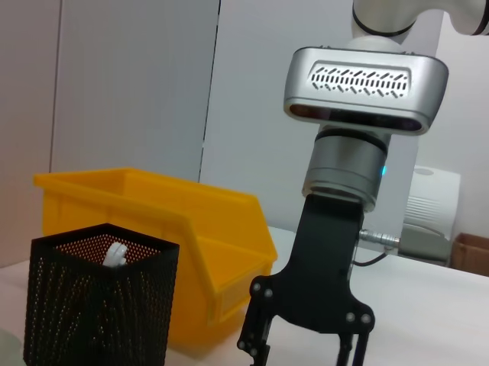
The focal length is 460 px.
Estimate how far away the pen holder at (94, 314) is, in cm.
31.2
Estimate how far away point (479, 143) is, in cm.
263.1
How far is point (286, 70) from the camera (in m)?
0.882
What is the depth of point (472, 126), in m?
2.631
